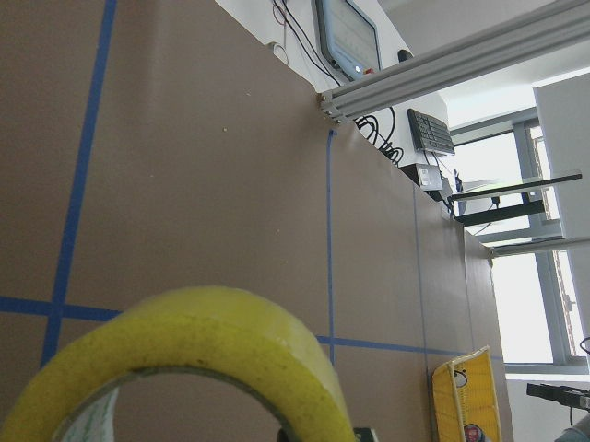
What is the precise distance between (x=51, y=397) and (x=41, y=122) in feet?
0.930

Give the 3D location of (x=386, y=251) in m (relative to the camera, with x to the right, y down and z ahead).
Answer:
(0.173, 0.055, 0.808)

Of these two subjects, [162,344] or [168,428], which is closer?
[162,344]

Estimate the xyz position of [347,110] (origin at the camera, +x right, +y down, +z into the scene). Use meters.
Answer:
(0.086, -0.188, 0.711)

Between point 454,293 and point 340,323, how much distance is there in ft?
1.807

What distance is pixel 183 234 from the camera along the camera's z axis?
434mm

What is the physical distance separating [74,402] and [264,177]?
1.449ft

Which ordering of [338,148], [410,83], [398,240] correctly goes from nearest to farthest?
[410,83]
[338,148]
[398,240]

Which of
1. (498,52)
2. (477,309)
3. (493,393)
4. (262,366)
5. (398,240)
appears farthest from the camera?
(477,309)

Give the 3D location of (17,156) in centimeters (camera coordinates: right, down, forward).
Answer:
(-20.9, -5.0, 32.1)

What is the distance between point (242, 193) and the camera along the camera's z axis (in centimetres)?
51.4

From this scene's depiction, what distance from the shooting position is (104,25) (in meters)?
0.400

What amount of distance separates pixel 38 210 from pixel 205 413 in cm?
24.2

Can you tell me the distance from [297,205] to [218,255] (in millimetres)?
171

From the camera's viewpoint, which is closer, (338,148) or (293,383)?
(293,383)

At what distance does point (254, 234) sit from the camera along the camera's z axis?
51.9 cm

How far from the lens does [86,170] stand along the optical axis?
14.28 inches

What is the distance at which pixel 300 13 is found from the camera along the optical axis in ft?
2.811

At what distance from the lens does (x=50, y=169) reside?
339 millimetres

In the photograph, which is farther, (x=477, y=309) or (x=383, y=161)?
(x=477, y=309)

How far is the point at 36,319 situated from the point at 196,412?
6.93 inches

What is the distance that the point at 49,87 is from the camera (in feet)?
1.144

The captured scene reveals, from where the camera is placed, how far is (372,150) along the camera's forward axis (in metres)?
0.834
